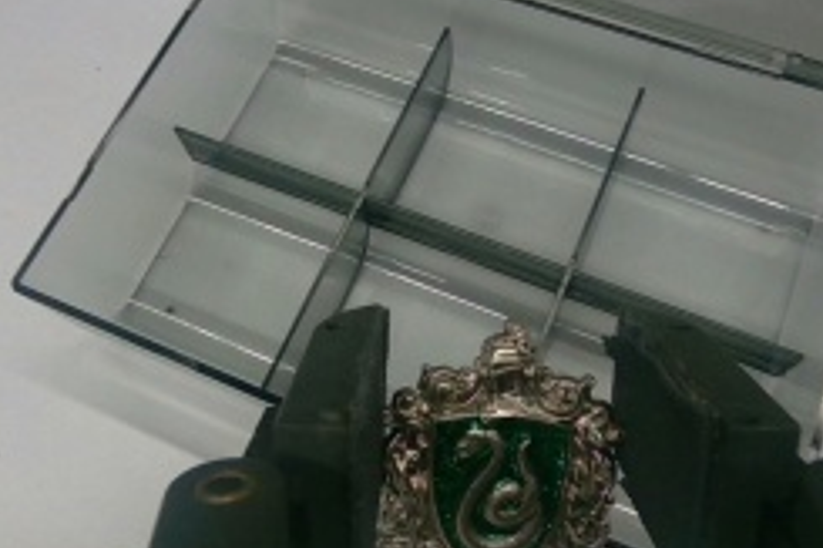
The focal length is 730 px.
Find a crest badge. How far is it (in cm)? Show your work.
Location: (495, 465)
Edge pixels: (387, 453), (618, 475)
Span in pixels = √((618 − 387)² + (475 − 453)²) = 232 px
Physical span ≈ 2.8 cm
Depth = focal length × physical span / span in pixels = 730 × 2.8 / 232 = 8.8 cm
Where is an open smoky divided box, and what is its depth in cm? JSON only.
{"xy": [230, 173], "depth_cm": 22.0}
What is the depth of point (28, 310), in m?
0.220
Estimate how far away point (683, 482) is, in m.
0.078
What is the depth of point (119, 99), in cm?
24.3
